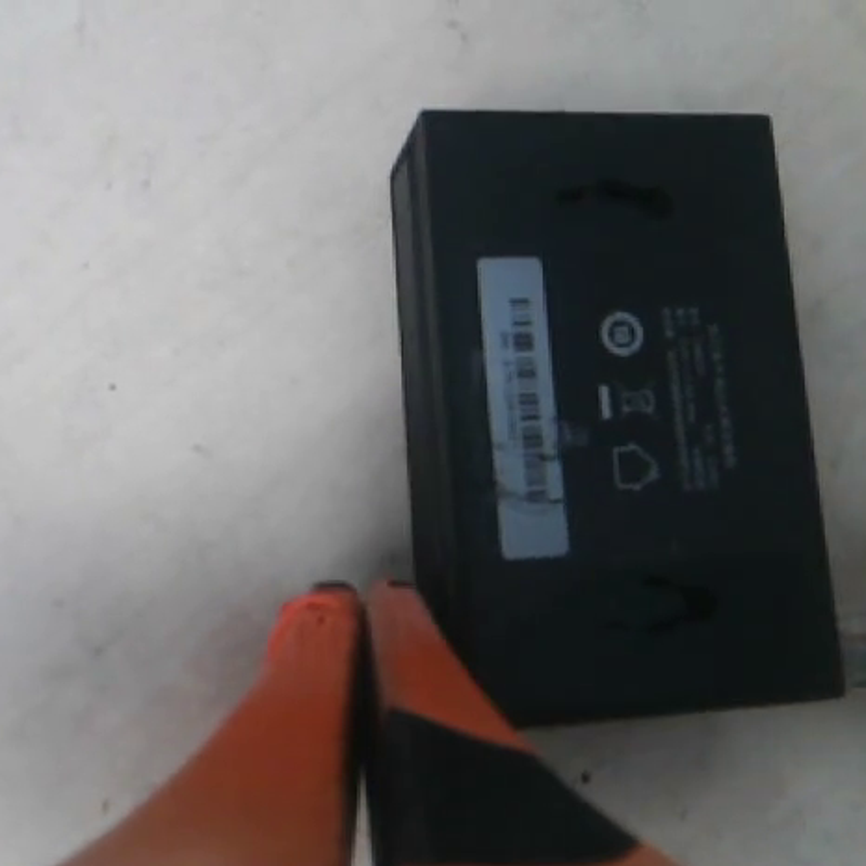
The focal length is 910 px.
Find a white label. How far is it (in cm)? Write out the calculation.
Position in the image: (519, 380)
Opposite edges: (509, 258), (536, 558)
Size in the image = sqrt((536 - 509)**2 + (558 - 258)**2) = 301 px
Physical size ~ 4.0 cm
Depth = focal length * physical size / size in the image = 910 * 4.0 / 301 = 12.1 cm
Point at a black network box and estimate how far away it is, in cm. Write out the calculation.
Position in the image: (619, 521)
Opposite edges: (581, 114), (637, 714)
Size in the image = sqrt((637 - 581)**2 + (714 - 114)**2) = 603 px
Physical size ~ 8.0 cm
Depth = focal length * physical size / size in the image = 910 * 8.0 / 603 = 12.1 cm
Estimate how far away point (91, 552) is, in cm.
13.3
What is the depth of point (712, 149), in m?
0.129
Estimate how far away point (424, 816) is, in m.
0.067
